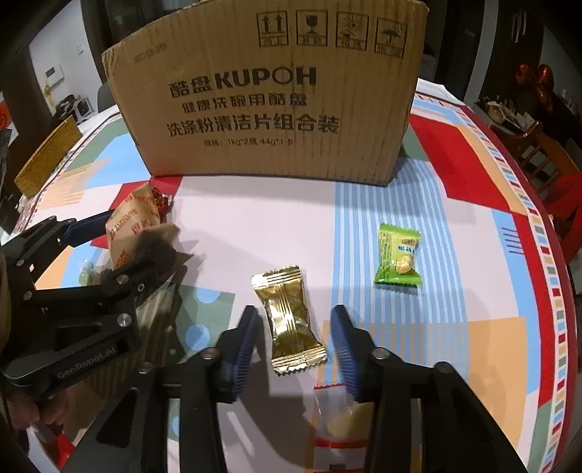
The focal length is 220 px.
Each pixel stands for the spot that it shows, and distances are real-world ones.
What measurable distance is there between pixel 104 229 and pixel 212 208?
97 millimetres

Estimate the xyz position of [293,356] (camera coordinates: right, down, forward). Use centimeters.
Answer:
(-0.1, 5.6, 11.1)

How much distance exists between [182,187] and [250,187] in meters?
0.070

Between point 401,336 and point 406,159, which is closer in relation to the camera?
point 401,336

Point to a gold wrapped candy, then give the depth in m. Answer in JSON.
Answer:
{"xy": [289, 320], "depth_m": 0.119}

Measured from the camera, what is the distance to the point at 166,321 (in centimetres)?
12.7

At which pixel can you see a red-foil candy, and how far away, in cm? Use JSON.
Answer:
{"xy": [160, 198], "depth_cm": 16.9}

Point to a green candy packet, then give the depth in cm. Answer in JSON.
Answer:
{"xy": [398, 258], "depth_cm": 12.8}

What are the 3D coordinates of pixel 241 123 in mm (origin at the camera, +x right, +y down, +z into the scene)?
(-38, -90, 137)

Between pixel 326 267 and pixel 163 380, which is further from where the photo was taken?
pixel 326 267

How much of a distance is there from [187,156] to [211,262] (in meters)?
0.100

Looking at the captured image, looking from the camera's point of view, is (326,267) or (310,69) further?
(326,267)

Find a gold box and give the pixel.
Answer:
(47, 156)

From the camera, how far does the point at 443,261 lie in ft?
0.459

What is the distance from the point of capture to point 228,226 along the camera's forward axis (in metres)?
0.162

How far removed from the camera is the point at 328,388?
0.102 m

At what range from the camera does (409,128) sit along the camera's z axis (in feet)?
0.770

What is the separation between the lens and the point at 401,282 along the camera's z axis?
125 millimetres

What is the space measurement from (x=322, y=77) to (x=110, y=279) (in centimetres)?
16.0

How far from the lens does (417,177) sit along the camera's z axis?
0.182 metres

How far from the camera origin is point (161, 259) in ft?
0.403
